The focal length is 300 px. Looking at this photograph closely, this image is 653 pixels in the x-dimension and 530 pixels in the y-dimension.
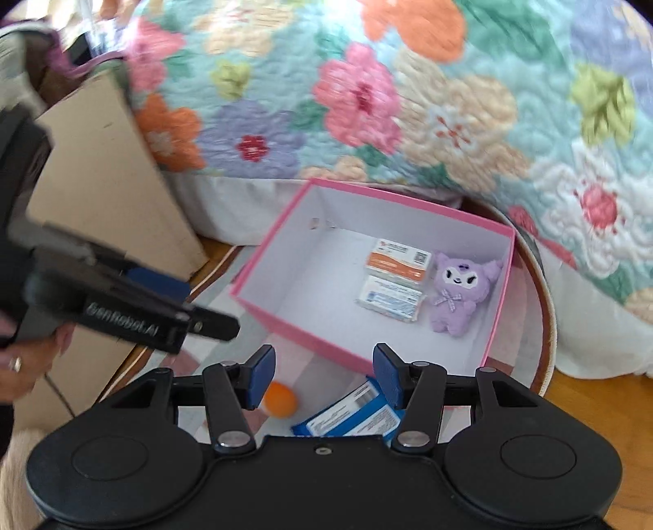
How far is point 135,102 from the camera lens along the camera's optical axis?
0.374m

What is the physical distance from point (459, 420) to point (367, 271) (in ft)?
0.746

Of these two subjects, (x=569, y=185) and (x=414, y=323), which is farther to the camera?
(x=414, y=323)

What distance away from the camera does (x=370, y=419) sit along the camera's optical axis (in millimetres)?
315

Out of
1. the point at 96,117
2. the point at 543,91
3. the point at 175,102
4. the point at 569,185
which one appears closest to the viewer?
the point at 543,91

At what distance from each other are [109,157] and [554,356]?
0.619m

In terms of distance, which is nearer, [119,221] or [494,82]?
[494,82]

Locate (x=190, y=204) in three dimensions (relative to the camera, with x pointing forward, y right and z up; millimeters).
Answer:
(524, -241, 141)

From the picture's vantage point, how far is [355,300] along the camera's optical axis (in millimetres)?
420

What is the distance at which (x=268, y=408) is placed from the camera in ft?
1.105

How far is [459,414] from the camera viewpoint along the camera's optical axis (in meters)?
0.315

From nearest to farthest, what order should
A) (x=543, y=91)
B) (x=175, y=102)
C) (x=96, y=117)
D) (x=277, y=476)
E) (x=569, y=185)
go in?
1. (x=277, y=476)
2. (x=543, y=91)
3. (x=569, y=185)
4. (x=96, y=117)
5. (x=175, y=102)

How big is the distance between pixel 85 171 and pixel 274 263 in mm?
291

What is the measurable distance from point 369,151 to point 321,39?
17.1cm

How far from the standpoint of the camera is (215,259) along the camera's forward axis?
1.784 ft

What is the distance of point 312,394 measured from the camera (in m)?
0.363

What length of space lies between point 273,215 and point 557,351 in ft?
1.568

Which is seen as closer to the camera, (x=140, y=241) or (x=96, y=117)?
(x=96, y=117)

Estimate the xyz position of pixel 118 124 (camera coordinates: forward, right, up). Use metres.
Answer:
(0.306, -0.270, 0.208)

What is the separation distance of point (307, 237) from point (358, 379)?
21.7cm

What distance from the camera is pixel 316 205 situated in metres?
0.450

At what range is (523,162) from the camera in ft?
0.710

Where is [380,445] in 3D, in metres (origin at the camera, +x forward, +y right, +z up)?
(0.057, 0.012, -0.034)
